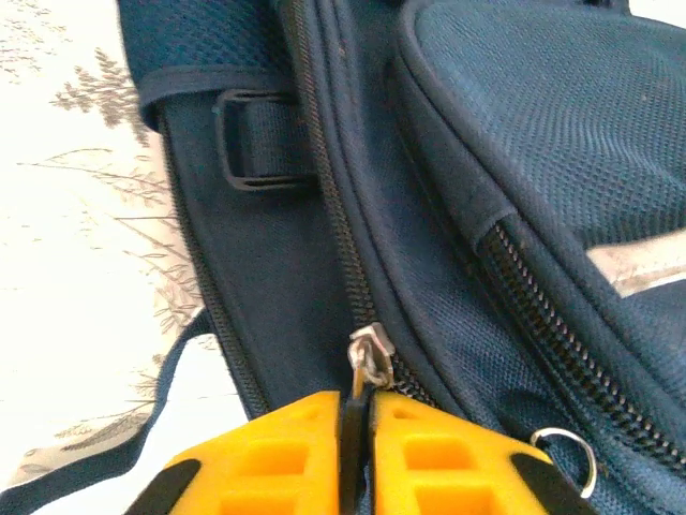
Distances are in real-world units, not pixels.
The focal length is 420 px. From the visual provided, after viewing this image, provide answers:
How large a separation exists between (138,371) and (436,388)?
0.430ft

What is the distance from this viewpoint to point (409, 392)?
9.2 centimetres

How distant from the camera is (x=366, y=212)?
0.096 m

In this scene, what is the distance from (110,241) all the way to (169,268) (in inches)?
1.00

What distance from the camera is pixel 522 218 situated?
0.092 metres

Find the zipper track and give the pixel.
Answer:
(329,204)

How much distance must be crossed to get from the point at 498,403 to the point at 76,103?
193 mm

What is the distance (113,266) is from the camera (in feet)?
0.556

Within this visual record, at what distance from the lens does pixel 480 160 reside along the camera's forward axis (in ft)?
0.325

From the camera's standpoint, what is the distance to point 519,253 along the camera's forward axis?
0.091 metres

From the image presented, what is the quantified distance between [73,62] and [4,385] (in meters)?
0.131

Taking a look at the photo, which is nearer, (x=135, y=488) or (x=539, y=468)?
(x=539, y=468)

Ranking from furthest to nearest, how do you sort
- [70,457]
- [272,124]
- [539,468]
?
1. [70,457]
2. [272,124]
3. [539,468]

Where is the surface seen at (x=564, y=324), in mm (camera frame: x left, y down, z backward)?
(-46, 14, -88)

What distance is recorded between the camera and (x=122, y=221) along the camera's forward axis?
0.173m

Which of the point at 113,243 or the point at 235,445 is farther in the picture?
the point at 113,243

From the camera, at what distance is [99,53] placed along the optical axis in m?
0.178

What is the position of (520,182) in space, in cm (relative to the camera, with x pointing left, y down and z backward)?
(-3.9, -1.7, -9.4)
